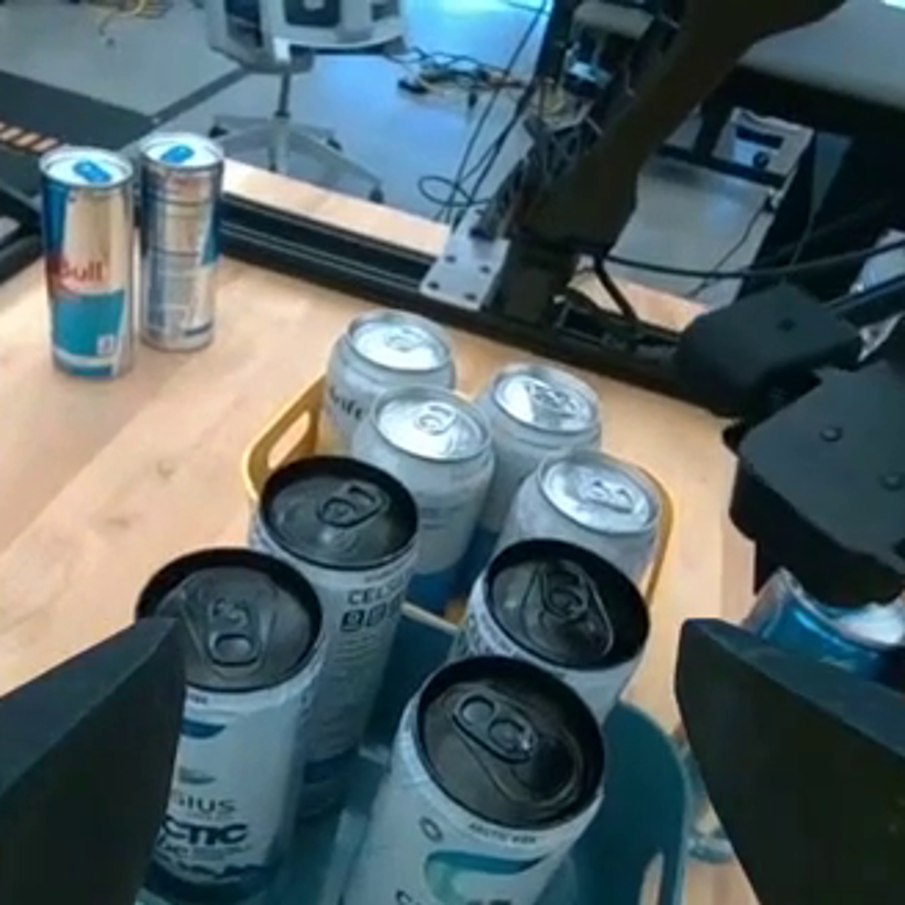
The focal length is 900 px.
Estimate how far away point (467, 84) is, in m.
3.71
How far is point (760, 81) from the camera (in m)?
1.19
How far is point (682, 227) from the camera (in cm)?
296.0
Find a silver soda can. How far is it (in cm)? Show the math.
Pixel: (486, 801)
Endpoints: (377, 802), (560, 863)
Span in pixels = sqrt((560 - 377)**2 + (863 - 802)**2) = 193 px
Physical span ~ 5.3 cm
Distance = focal length * physical span / span in pixels = 900 * 5.3 / 193 = 24.7 cm
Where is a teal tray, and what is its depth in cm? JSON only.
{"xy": [635, 842], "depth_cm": 34.9}
